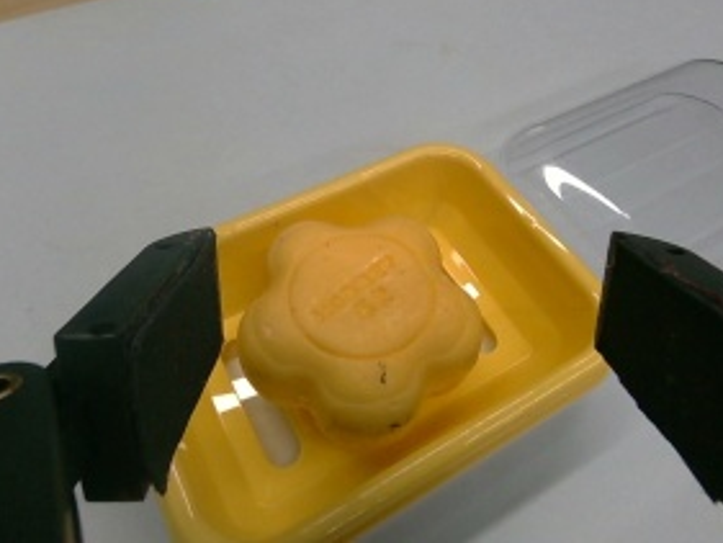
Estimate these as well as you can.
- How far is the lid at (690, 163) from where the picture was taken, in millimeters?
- 241 mm
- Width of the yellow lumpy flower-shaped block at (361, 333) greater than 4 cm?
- yep
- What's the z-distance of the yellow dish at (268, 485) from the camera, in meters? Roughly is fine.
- 0.15 m
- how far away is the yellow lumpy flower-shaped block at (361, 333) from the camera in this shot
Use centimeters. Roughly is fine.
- 14 cm
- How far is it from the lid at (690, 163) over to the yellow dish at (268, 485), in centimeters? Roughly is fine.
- 22 cm
